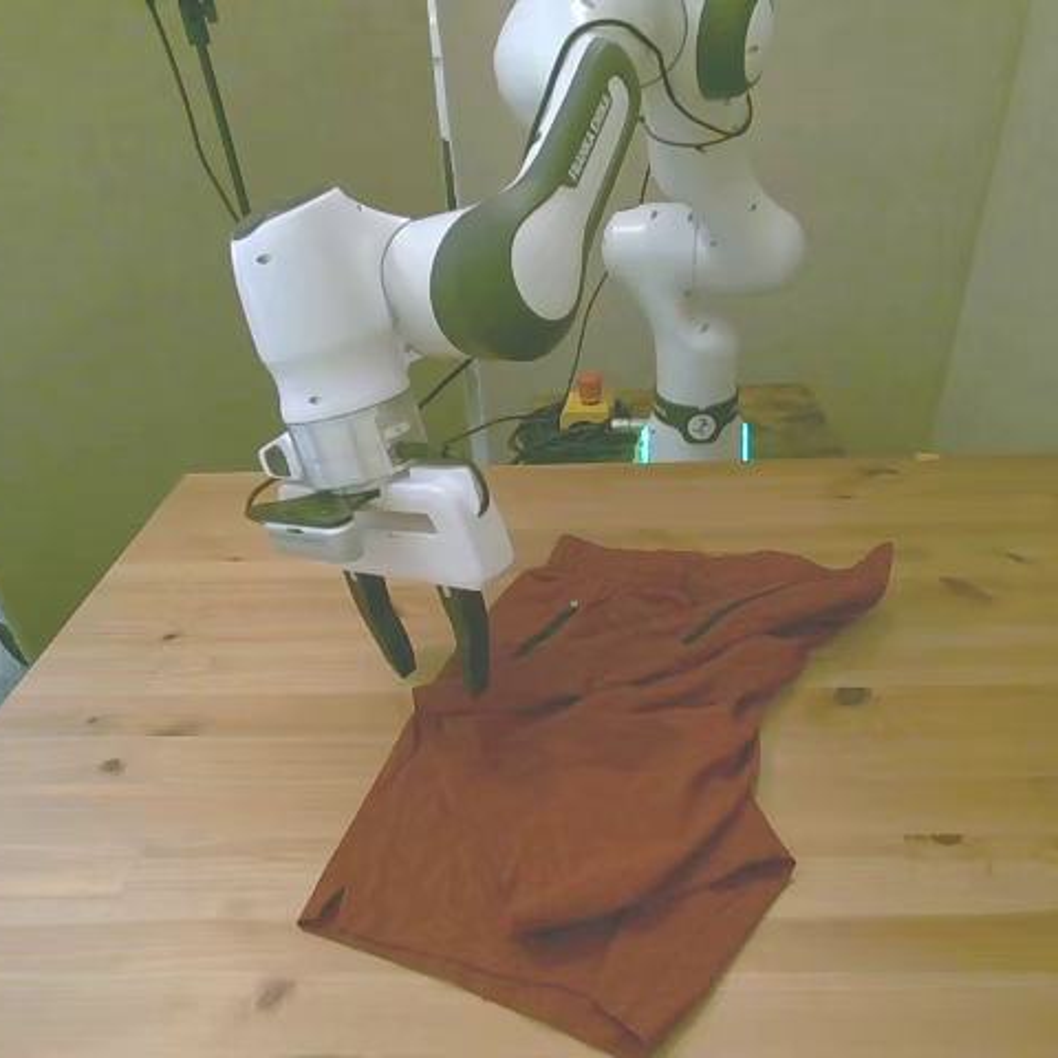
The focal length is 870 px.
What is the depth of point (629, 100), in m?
0.610
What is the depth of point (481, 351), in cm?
54.6
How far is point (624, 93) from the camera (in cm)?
60.8
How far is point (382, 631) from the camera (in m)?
0.671
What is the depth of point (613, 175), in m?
0.593
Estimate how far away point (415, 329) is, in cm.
57.0
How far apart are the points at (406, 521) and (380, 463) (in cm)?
4.2
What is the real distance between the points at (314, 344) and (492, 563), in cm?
17.2
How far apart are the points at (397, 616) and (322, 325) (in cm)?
24.9
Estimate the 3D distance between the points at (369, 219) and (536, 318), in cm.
13.4
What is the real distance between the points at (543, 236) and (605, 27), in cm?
21.6
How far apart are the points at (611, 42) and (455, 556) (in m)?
0.370
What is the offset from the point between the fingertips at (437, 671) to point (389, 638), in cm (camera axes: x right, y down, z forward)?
-3.9, -2.4, 1.2
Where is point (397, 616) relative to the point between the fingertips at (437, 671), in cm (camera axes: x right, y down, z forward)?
-3.3, -4.0, 1.7
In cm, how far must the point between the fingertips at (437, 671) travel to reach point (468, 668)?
5.6
